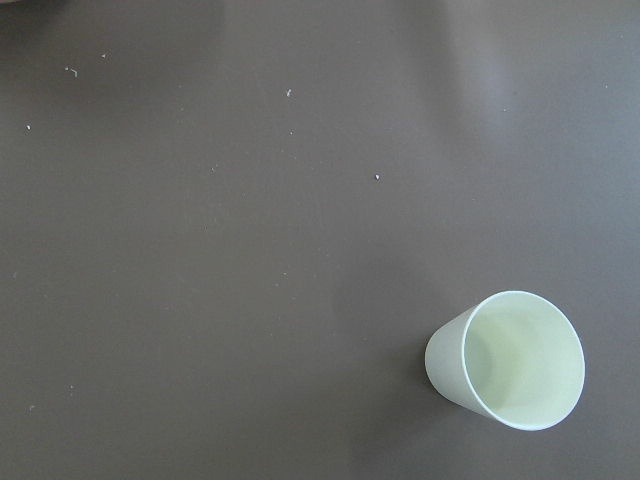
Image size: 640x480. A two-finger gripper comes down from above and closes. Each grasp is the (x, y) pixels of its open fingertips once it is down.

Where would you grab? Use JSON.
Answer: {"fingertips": [[487, 288], [511, 436]]}

